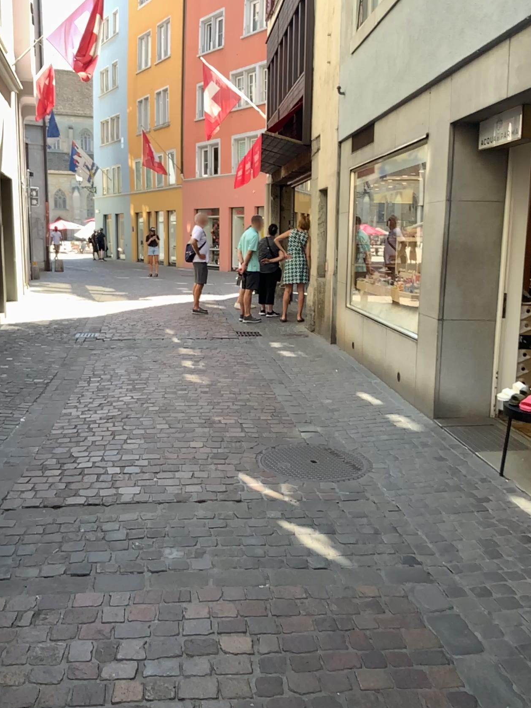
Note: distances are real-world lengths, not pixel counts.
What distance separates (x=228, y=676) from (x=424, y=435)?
3.03 m

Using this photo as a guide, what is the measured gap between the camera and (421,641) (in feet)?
7.95

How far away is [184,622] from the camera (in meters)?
2.47

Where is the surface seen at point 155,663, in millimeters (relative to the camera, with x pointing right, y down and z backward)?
(-357, 1007, -2228)

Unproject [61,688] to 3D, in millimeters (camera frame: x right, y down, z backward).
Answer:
(-628, 1028, -2102)

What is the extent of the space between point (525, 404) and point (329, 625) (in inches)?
84.5

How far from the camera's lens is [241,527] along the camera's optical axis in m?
3.31

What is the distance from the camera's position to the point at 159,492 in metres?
3.71

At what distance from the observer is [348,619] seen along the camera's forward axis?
2.53 metres

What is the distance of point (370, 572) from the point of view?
9.57ft

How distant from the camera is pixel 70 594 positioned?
104 inches

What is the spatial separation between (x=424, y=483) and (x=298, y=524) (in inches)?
38.5

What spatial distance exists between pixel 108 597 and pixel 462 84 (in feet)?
12.9

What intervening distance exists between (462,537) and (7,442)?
2961 millimetres

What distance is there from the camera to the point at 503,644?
2.43m

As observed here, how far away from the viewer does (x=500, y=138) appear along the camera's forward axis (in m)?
4.41

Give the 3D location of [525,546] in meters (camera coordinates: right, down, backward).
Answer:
(1.21, 0.89, -3.17)
